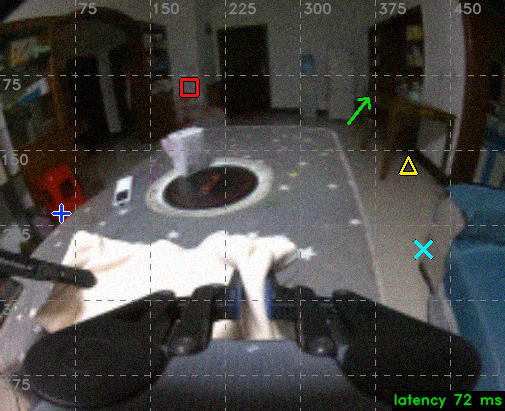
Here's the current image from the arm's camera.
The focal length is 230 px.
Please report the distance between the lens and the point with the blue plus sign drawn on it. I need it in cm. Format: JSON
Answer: {"result_cm": 154}
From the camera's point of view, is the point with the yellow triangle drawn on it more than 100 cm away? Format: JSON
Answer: {"result": true}
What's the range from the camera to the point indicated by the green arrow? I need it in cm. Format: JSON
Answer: {"result_cm": 207}
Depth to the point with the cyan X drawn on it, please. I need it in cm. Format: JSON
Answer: {"result_cm": 121}
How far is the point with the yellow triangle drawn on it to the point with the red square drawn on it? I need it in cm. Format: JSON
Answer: {"result_cm": 373}
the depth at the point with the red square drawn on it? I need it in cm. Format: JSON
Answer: {"result_cm": 368}
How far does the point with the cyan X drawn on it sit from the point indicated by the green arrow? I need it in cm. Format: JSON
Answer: {"result_cm": 172}
